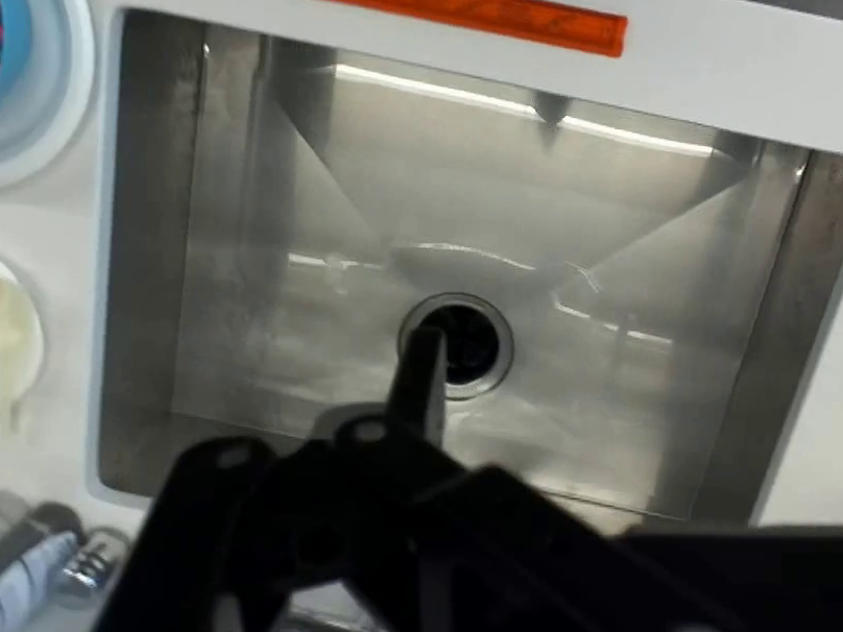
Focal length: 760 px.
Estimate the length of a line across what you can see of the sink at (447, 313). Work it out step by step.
Physical span ≈ 55.4 cm
Edge pixels: (112, 246), (803, 384)
Span in pixels = √((803 − 112)² + (384 − 246)²) = 705 px
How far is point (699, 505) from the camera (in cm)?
78.8
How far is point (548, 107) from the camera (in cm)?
68.1
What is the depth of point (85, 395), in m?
0.603
